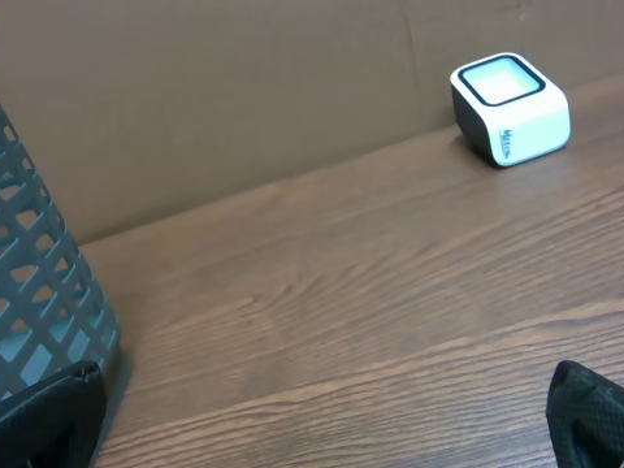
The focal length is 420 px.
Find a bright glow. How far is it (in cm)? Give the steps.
Position in the image: (497, 78)
Edge pixels: (474, 89), (526, 70)
Size in the image = √((526 - 474)² + (89 - 70)²) = 55 px
Actual size ≈ 6.2 cm
Depth = focal length × actual size / size in the image = 420 × 6.2 / 55 = 47.3 cm
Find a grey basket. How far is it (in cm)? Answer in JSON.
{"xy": [9, 316], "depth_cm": 25.1}
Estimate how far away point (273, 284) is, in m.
0.418
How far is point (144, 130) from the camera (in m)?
0.595
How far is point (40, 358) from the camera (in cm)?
26.8
